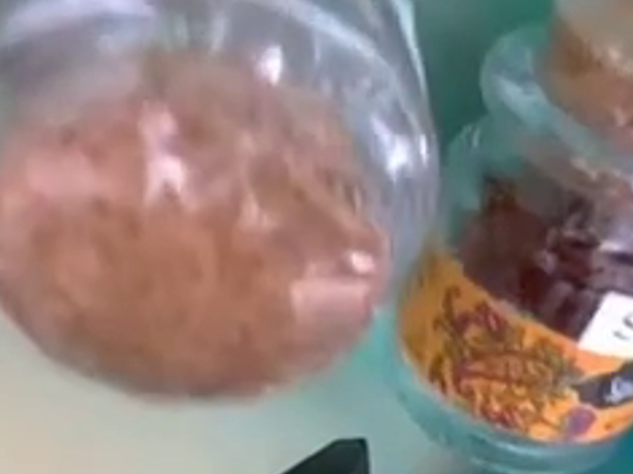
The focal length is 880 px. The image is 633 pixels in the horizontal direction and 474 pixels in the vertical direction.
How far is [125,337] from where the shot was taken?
0.07 metres

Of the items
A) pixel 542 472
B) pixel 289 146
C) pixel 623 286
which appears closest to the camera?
pixel 289 146

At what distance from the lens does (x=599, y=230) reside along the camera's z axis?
98mm

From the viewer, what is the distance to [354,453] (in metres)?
0.10

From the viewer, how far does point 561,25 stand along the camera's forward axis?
0.323 ft

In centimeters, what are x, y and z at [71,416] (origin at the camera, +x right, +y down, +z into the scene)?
(-4.3, 3.2, 16.4)

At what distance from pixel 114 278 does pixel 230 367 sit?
0.01m

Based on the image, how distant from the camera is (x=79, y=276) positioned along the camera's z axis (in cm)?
6.6

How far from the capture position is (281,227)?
6.4 centimetres

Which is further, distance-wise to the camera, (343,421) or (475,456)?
(343,421)

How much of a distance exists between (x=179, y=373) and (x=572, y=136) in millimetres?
52

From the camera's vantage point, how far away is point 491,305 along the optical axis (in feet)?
0.34

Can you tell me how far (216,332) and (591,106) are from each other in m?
0.05

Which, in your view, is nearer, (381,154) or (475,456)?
(381,154)

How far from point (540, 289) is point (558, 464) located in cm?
3.0

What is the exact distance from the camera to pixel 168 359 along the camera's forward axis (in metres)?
0.07

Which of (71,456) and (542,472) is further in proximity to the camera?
(71,456)

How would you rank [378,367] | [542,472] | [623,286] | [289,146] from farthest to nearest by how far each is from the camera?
[378,367] → [542,472] → [623,286] → [289,146]

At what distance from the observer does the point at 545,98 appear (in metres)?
0.10

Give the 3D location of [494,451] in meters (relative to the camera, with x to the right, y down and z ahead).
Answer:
(0.024, 0.029, 0.116)

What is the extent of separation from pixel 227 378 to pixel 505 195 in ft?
0.16

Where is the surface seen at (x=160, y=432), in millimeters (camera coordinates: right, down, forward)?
(-28, 37, 169)

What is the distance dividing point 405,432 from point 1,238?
122mm
